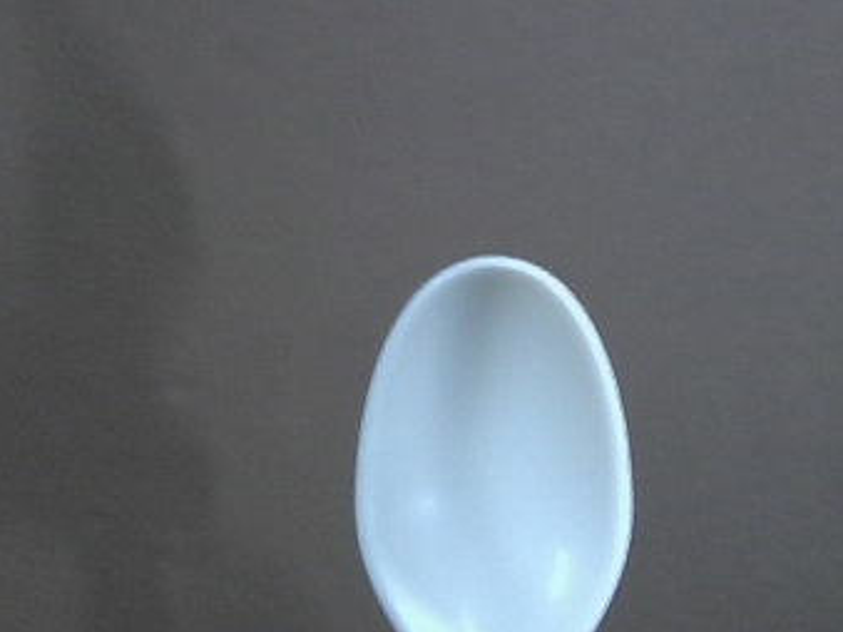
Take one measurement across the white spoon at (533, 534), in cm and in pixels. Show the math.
True size ≈ 3.6 cm
Opposite edges: (359, 534), (627, 534)
Apparent size = 627 - 359 = 268 px
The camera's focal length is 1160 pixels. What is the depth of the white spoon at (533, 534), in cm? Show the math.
Depth = focal length · true size / apparent size = 1160 · 3.6 / 268 = 15.6 cm
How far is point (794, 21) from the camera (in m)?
0.237
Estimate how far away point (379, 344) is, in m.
0.231
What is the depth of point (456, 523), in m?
0.150
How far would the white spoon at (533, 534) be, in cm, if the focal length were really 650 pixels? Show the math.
Depth = focal length · true size / apparent size = 650 · 3.6 / 268 = 8.7 cm
